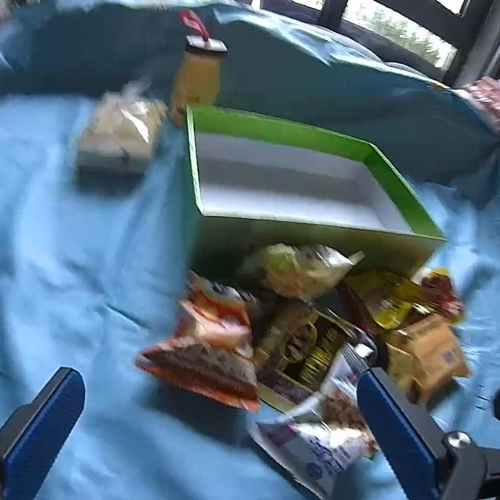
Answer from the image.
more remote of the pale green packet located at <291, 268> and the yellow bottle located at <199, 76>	yellow bottle
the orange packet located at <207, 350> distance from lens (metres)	0.195
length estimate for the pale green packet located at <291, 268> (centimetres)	8.0
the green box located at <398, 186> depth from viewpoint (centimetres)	36.6
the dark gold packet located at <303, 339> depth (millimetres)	229
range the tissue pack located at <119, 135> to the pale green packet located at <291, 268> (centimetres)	23.6
